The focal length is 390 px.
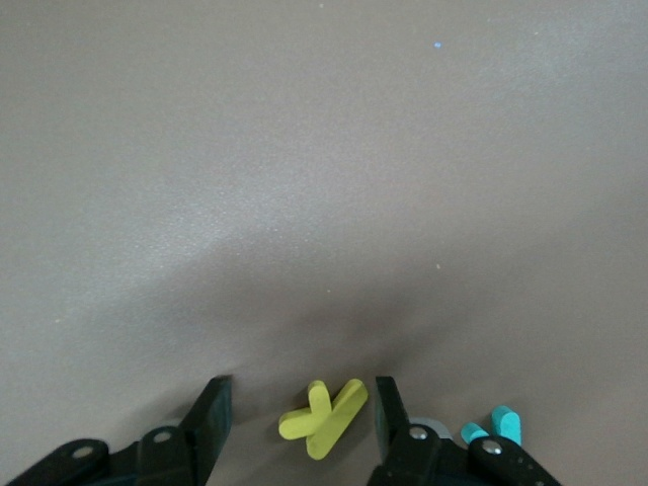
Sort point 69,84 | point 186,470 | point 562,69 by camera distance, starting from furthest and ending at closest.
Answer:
point 562,69 → point 69,84 → point 186,470

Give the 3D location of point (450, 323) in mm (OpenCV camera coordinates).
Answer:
(52, 32, 166)

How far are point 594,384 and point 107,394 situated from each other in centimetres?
20.4

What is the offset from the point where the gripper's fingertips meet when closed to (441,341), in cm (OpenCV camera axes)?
(5.9, -2.2, 0.1)

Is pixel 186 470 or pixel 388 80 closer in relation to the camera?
pixel 186 470

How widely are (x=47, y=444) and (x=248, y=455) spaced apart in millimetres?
75

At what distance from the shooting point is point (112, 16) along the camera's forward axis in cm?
15.4

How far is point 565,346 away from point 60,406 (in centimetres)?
20.8

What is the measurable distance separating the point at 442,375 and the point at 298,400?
0.201 ft

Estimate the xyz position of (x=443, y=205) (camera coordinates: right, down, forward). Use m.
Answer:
(0.050, -0.018, 0.168)

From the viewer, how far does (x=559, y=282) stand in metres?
0.172

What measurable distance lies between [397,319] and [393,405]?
0.039m

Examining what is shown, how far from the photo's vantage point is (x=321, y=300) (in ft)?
0.525

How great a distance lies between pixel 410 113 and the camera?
0.549 feet

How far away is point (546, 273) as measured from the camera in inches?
6.77

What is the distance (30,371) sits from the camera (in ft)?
0.481

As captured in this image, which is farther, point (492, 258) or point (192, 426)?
point (492, 258)

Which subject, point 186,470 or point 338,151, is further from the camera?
point 338,151

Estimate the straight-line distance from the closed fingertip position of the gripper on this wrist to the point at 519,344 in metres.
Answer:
0.096

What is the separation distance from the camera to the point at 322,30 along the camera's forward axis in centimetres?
16.4

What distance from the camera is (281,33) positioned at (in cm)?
16.2

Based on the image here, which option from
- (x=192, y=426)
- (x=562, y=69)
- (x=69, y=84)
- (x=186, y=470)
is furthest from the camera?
(x=562, y=69)

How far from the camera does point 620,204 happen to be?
0.177m

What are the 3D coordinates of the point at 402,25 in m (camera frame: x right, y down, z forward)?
(0.032, -0.096, 0.168)

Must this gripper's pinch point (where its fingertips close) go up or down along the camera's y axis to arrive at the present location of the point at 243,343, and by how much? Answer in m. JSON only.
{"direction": "up", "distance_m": 0.024}

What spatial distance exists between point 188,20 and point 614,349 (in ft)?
0.757

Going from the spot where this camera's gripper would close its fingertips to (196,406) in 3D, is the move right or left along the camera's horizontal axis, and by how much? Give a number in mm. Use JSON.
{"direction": "left", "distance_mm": 34}
